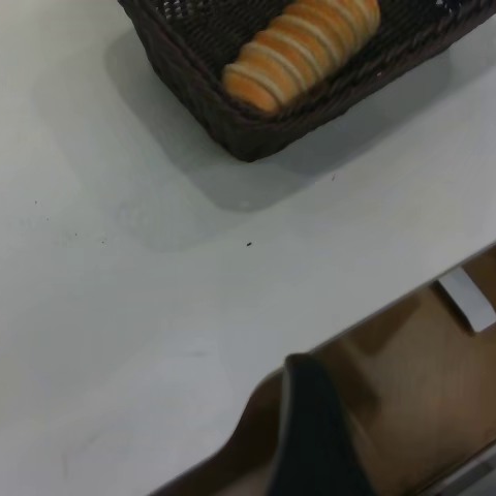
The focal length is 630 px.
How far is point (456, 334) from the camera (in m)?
1.424
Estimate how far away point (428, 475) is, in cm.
130.1
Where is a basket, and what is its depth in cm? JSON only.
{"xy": [204, 72], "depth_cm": 40.0}
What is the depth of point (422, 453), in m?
1.318
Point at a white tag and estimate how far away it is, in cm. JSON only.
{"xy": [468, 300], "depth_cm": 144.8}
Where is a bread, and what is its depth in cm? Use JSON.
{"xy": [301, 52], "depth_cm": 45.5}
